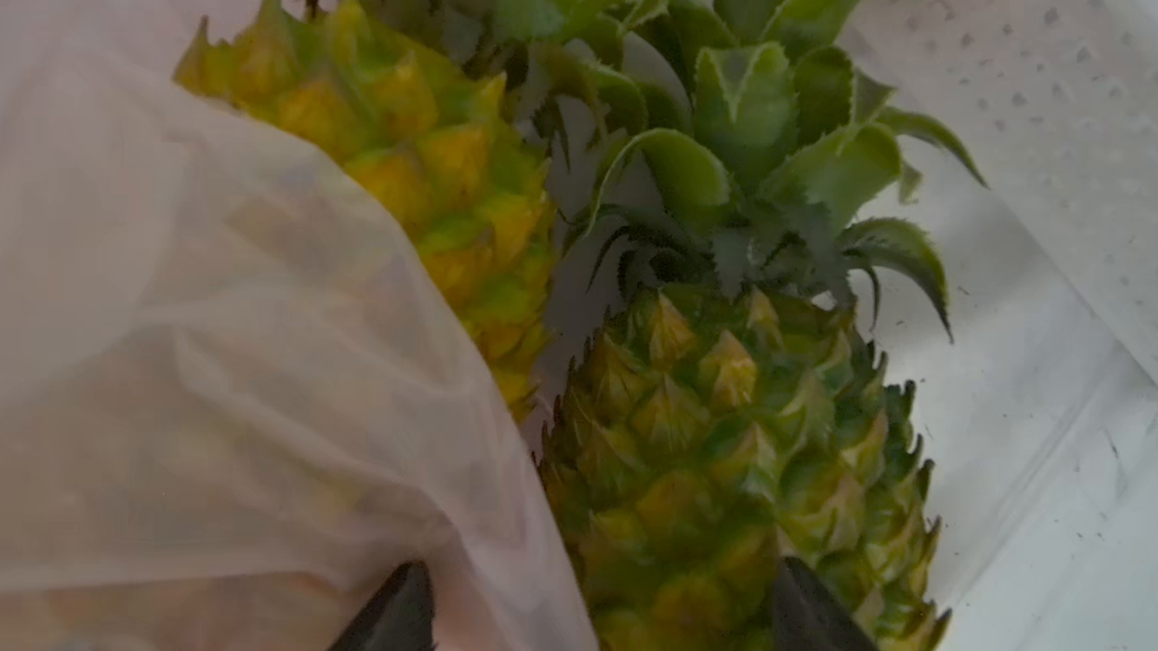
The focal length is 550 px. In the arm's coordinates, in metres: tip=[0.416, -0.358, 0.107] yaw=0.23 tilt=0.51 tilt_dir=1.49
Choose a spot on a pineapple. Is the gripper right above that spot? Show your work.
Pineapple: at (733, 450)
Spot straight below the gripper: (571, 580)
Offset right in the picture ≈ 0.029 m
Offset up in the picture ≈ 0.020 m
Picture right, in the arm's axes = (cos(yaw), sin(yaw)) = (cos(0.23), sin(0.23)) = (0.974, 0.228)
Picture up, in the arm's axes = (-sin(yaw), cos(yaw)) = (-0.228, 0.974)
Move = offset right × picture right + offset up × picture up = 0.029 × (0.974, 0.228) + 0.020 × (-0.228, 0.974) = (0.024, 0.026) m
Target = tip + move = (0.416, -0.358) + (0.024, 0.026) = (0.440, -0.332) m
Distance to move = √(0.024² + 0.026²) = 0.035 m
Lined up (within 0.02 m)? 0.035 ≥ 0.02, so no
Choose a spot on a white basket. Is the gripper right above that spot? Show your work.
White basket: at (1122, 49)
Spot straight below the gripper: (571, 580)
Offset right in the picture ≈ 0.122 m
Offset up in the picture ≈ 0.095 m
Picture right, in the arm's axes = (cos(yaw), sin(yaw)) = (cos(0.23), sin(0.23)) = (0.974, 0.228)
Picture up, in the arm's axes = (-sin(yaw), cos(yaw)) = (-0.228, 0.974)
Move = offset right × picture right + offset up × picture up = 0.122 × (0.974, 0.228) + 0.095 × (-0.228, 0.974) = (0.097, 0.120) m
Target = tip + move = (0.416, -0.358) + (0.097, 0.120) = (0.513, -0.238) m
Distance to move = √(0.097² + 0.120²) = 0.154 m
Lined up (within 0.02 m)? 0.154 ≥ 0.02, so no
